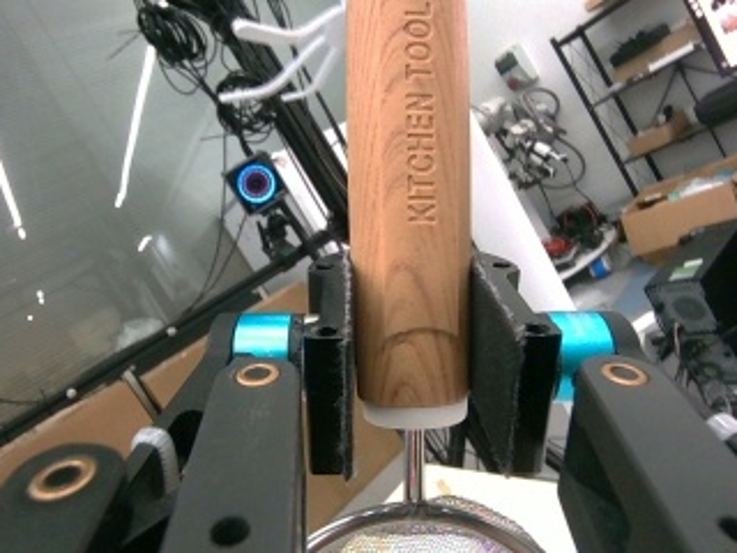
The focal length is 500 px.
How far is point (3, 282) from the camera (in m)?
2.53
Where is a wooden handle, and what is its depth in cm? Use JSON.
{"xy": [406, 33], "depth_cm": 9.6}
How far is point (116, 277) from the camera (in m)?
2.72
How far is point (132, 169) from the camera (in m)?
2.83
